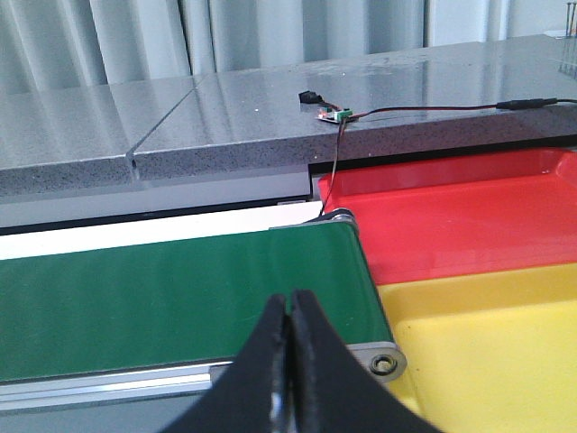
From the wrist cam's point of view, where is the yellow tray near (488, 340) relative to the gripper's aim, horizontally and vertically? [metres] No need to be exact.
right by 0.15 metres and down by 0.14 metres
For alignment with the red tray near (435, 218), what lateral step should the arm take? [metres] No need to be exact.
right by 0.17 metres
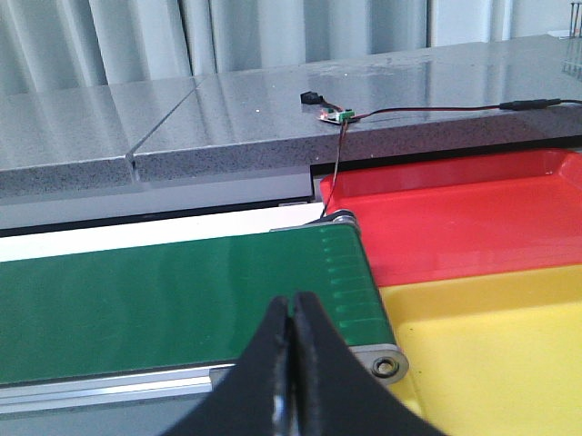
From the wrist cam's point of view, where is the yellow tray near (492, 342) relative to the gripper's aim, horizontally and vertically? [metres] No need to be exact.
right by 0.15 metres and down by 0.14 metres
